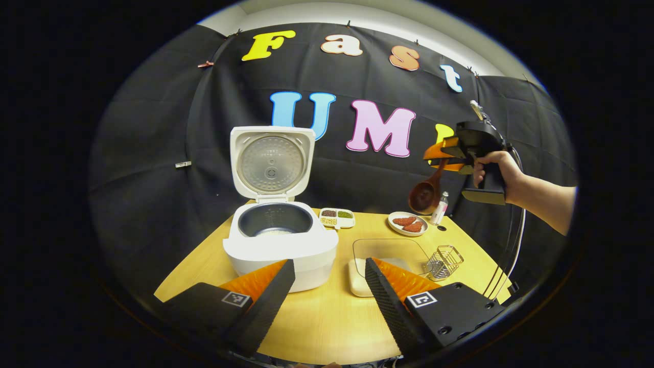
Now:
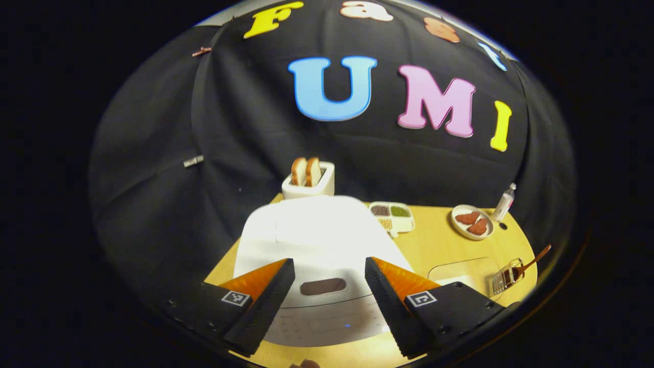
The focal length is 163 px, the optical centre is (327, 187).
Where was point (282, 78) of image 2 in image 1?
[264, 105]
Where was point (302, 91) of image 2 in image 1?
[277, 119]
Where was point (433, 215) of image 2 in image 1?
[372, 218]
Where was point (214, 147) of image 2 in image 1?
[201, 155]
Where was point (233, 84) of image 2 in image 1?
[226, 104]
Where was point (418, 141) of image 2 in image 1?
[361, 161]
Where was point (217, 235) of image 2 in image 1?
[192, 231]
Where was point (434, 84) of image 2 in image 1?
[378, 115]
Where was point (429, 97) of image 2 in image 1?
[372, 126]
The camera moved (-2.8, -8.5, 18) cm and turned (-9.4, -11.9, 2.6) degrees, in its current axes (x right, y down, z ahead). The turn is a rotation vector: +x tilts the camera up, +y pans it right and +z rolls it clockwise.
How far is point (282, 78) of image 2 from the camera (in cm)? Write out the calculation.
Match in image 1: (264, 105)
Lens distortion: too large to triangulate
Estimated depth: about 47.0 cm
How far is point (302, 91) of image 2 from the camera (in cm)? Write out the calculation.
Match in image 1: (277, 119)
Lens distortion: too large to triangulate
Estimated depth: about 49.2 cm
